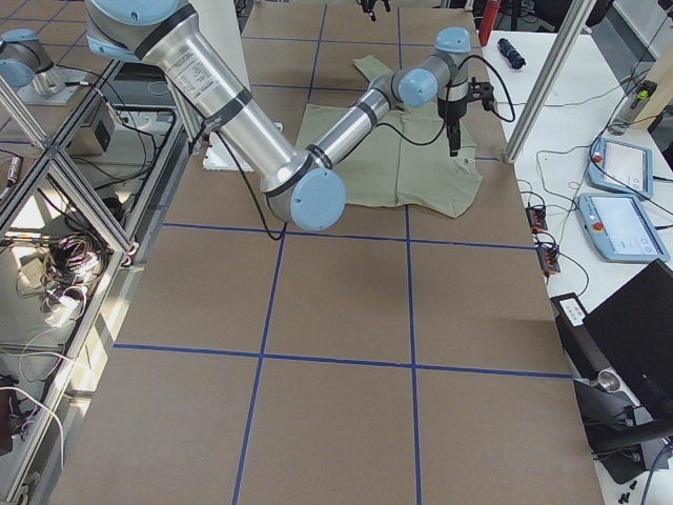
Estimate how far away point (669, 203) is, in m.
1.466
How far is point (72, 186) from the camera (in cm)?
167.4
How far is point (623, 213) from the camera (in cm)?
141.8
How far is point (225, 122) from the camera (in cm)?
63.3
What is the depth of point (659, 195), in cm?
149.1
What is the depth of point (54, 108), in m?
1.649
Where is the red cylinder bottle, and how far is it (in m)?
(489, 16), 1.992 m
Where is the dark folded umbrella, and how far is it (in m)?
(516, 61), 1.969 m
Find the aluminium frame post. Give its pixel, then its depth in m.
(554, 73), 1.136 m
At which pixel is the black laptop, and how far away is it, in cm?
(620, 354), 92.2 cm
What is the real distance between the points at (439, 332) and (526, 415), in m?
0.275
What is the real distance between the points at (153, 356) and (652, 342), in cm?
117.6
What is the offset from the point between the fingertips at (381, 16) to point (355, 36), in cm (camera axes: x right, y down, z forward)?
-9.2, -8.5, 31.4
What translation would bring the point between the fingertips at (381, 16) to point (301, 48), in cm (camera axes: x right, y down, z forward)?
-36.3, 2.0, 23.4
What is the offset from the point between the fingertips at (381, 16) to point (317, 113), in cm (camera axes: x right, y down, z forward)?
-27.1, 43.3, -5.6
